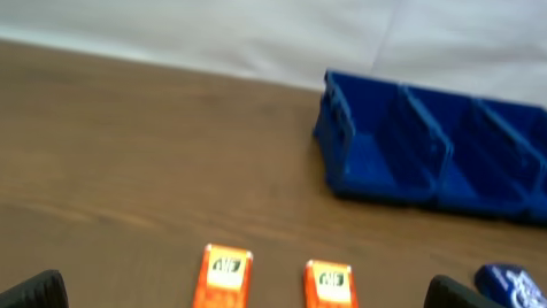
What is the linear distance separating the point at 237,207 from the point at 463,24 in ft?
1.457

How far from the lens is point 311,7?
0.538 meters

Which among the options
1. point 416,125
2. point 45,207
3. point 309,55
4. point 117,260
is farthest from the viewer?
point 309,55

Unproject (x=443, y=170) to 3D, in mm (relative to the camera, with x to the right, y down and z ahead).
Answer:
(164, 16, 379)

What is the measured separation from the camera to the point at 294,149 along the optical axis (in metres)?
0.460

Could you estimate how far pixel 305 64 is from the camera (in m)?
0.587

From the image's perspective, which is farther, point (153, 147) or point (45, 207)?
point (153, 147)

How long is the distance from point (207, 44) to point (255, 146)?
0.211 m

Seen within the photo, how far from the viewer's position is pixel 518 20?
569 mm

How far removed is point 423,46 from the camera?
1.905ft

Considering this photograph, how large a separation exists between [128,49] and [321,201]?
0.386 meters

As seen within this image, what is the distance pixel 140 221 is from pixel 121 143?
0.120m

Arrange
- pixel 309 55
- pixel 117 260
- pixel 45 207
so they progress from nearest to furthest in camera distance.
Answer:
pixel 117 260
pixel 45 207
pixel 309 55

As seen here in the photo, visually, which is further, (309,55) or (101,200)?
(309,55)

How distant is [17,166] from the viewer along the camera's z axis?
329 mm

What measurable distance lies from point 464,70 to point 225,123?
39.1 cm

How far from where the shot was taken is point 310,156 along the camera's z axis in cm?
45.6

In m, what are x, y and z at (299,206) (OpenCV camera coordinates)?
(0.025, 0.052, 0.375)

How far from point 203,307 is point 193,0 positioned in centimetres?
43.1

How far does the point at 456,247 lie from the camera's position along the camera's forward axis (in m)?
0.379

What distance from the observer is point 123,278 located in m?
0.262

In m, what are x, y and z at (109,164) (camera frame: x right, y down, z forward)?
(-0.165, 0.011, 0.361)

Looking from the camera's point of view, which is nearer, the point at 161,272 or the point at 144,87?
the point at 161,272
